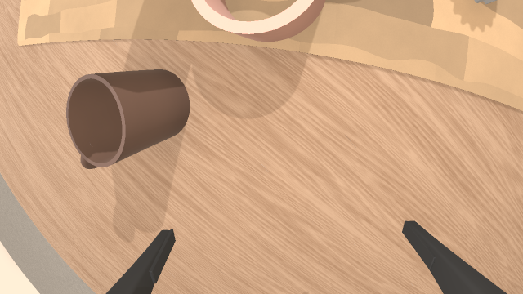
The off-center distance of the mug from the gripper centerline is 0.09 m to the left.
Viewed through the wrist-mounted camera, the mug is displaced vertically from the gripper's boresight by 0.04 m up.
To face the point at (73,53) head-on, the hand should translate 0.24 m to the left and 0.09 m up.
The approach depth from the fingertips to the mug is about 0.09 m.
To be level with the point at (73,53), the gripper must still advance 0.19 m.
